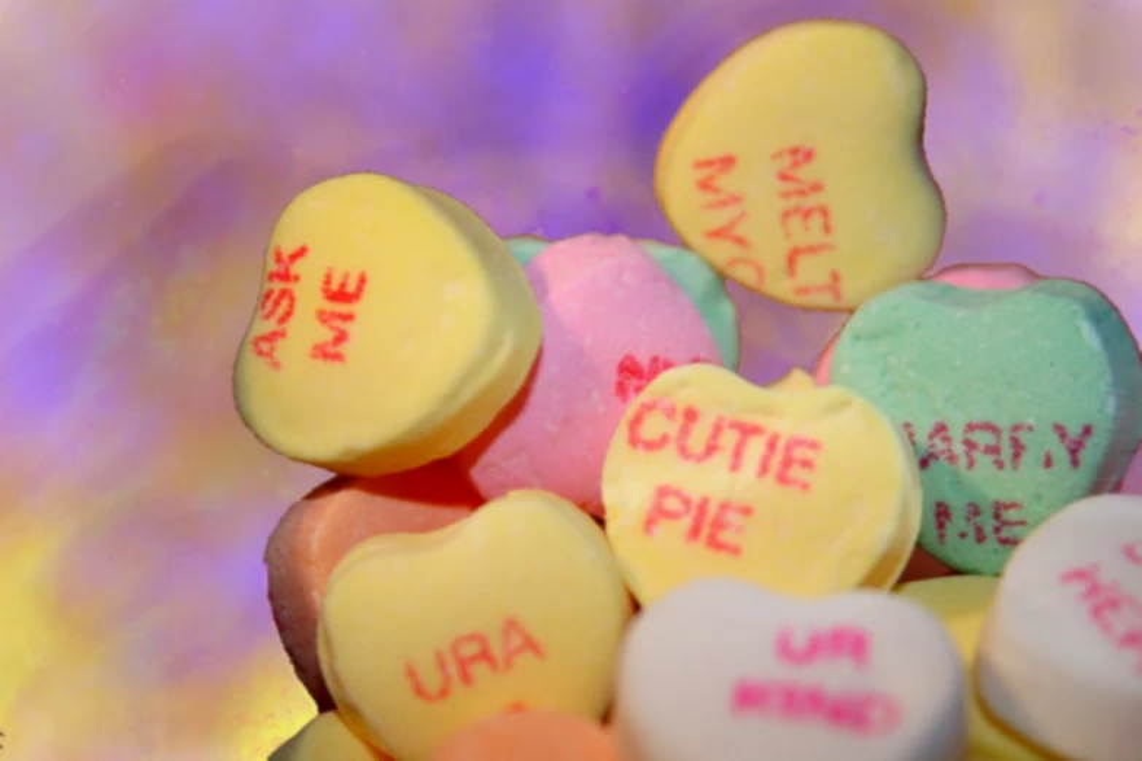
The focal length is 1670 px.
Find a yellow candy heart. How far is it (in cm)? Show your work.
Location: (757, 487)
Edges: (603, 473), (918, 502)
Span in the image = √((918 − 603)² + (502 − 473)²) = 316 px
True span ≈ 1.8 cm
Depth = focal length × true span / span in the image = 1670 × 1.8 / 316 = 9.5 cm
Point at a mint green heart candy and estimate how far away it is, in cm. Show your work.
Location: (684, 276)
Edges: (506, 238), (737, 314)
Span in the image = √((737 − 506)² + (314 − 238)²) = 243 px
True span ≈ 1.6 cm
Depth = focal length × true span / span in the image = 1670 × 1.6 / 243 = 11.0 cm
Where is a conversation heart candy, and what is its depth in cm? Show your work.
Location: (788, 678)
Edges: (619, 675), (963, 684)
Span in the image = √((963 − 619)² + (684 − 675)²) = 344 px
True span ≈ 1.7 cm
Depth = focal length × true span / span in the image = 1670 × 1.7 / 344 = 8.3 cm
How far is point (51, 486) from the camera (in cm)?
11.4
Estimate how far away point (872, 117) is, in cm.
10.8
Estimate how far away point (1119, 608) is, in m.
0.09
